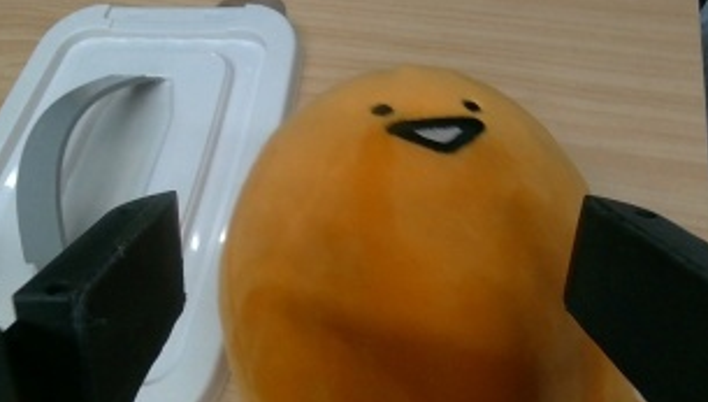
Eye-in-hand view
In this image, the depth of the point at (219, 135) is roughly 266 millimeters.
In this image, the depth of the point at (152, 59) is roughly 296 millimeters.
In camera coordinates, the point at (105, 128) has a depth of 274 millimeters.
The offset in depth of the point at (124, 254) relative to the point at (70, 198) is -180 millimeters.
